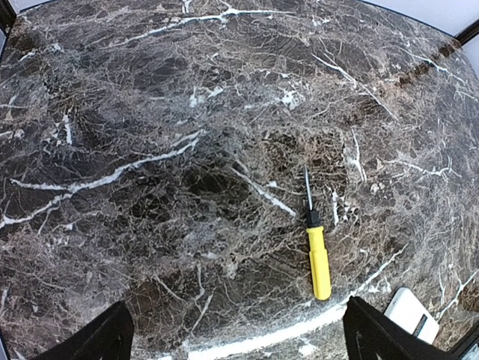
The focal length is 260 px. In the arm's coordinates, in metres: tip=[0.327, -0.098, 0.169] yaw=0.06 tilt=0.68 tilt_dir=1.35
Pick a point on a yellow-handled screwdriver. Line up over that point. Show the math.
Yellow-handled screwdriver: at (318, 254)
Spot straight below the gripper: (203, 272)
Offset right in the image ≈ 0.117 m
Offset up in the image ≈ 0.013 m
Image right, in the arm's axes = (cos(yaw), sin(yaw)) = (cos(0.06), sin(0.06)) = (0.998, 0.060)
Image up, in the arm's axes = (-sin(yaw), cos(yaw)) = (-0.060, 0.998)
Move = offset right · image right + offset up · image up = 0.117 · (0.998, 0.060) + 0.013 · (-0.060, 0.998) = (0.116, 0.020) m
New position = tip + move = (0.327, -0.098) + (0.116, 0.020) = (0.443, -0.078) m
Length of the move = √(0.116² + 0.020²) = 0.118 m
Lined up before moving (within 0.02 m)? 0.118 ≥ 0.02, so no
